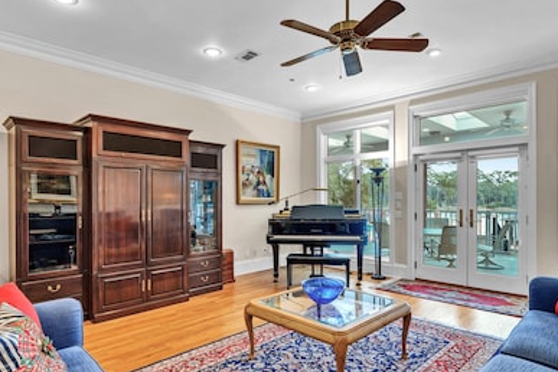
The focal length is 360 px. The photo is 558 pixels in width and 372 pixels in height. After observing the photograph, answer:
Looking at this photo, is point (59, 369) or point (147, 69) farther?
point (147, 69)

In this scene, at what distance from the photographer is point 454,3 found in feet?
10.4

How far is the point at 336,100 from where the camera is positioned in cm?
606

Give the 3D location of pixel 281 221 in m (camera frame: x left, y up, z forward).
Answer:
(-0.05, -0.56, 5.50)

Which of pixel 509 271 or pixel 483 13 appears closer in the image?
pixel 483 13

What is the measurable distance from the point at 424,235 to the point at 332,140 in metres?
2.38

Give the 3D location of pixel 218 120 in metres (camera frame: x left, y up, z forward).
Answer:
(0.93, 0.99, 5.69)

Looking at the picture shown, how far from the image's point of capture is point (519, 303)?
4.06 metres

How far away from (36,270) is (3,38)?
2332 mm

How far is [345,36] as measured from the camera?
106 inches

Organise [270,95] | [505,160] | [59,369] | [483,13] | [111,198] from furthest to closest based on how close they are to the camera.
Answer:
[270,95] > [505,160] > [111,198] > [483,13] > [59,369]

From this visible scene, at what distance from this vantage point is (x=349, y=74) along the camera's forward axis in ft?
10.4

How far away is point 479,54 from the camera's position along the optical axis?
4.18 metres

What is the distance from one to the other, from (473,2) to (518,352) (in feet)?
9.16

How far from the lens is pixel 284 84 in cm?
525

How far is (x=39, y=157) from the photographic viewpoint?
363 cm

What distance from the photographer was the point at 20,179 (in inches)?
138

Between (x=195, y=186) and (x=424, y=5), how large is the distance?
132 inches

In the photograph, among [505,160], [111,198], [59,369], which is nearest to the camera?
[59,369]

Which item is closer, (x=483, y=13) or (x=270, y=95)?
(x=483, y=13)

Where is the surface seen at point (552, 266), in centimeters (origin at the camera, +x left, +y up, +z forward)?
(-323, -95, 413)

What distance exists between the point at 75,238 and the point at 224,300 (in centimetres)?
179

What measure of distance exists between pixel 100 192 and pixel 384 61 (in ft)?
11.6
